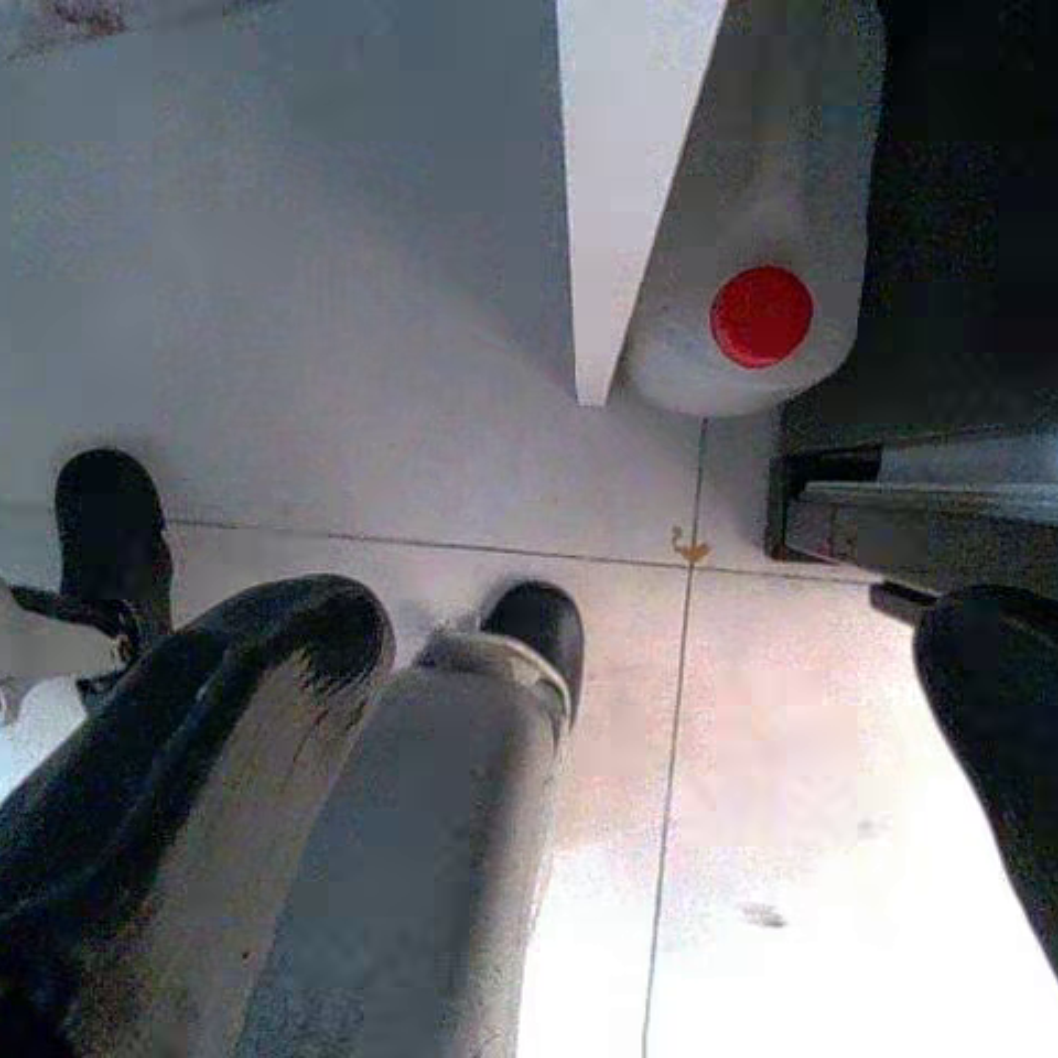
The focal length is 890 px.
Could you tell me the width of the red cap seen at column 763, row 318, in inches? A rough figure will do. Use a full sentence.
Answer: The red cap seen at column 763, row 318 is roughly 2 in across.
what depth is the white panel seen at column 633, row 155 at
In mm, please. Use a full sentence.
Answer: The camera is separated from the white panel seen at column 633, row 155 by 163 mm.
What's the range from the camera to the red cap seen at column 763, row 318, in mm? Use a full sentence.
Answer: Looking through the camera, the red cap seen at column 763, row 318 is about 406 mm away.
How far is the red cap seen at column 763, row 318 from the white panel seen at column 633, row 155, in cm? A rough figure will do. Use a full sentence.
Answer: The 3D distance between the red cap seen at column 763, row 318 and the white panel seen at column 633, row 155 comes to 26 cm.
